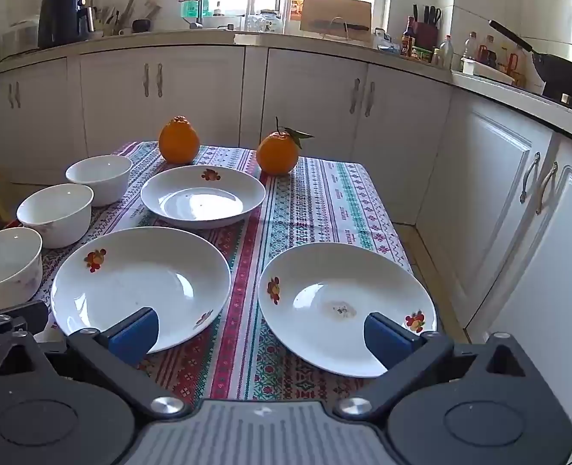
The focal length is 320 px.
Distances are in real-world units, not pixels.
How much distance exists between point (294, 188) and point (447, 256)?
2.714 ft

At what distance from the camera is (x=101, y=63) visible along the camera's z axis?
105.7 cm

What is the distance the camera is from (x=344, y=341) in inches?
11.42

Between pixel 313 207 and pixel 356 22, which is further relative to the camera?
pixel 356 22

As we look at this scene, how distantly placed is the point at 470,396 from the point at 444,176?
1319mm

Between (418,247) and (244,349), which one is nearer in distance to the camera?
(244,349)

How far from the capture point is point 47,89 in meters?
1.09

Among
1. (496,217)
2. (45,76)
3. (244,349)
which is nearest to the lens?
(244,349)

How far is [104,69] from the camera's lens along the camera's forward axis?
1.07 m

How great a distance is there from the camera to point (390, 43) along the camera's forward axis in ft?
4.46

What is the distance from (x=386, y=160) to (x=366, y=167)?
91 mm

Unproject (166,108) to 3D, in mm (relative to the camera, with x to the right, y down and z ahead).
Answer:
(-482, -517, 1186)

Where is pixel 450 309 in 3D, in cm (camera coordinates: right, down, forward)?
(59.4, 27.0, 101.8)

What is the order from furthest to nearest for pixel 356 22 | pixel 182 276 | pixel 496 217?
pixel 356 22
pixel 496 217
pixel 182 276

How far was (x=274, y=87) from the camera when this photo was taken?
1.14 metres

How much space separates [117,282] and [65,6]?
1.48 metres

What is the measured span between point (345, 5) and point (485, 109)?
92.7 cm

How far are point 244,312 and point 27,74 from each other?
1.64 meters

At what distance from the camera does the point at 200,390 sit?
0.23 meters

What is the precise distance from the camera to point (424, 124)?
1.19m

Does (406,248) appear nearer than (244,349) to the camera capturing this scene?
No

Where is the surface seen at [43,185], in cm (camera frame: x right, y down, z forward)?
(-131.6, -26.9, 137.3)

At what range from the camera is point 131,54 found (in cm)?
104.8
